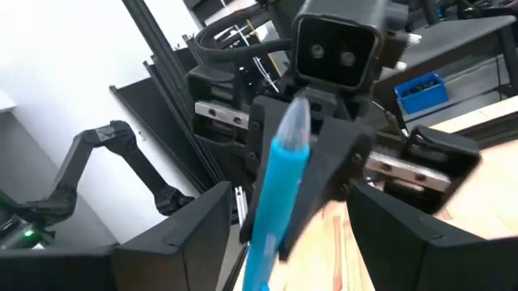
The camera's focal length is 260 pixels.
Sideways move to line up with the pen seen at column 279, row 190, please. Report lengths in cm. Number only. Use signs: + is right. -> -0.5
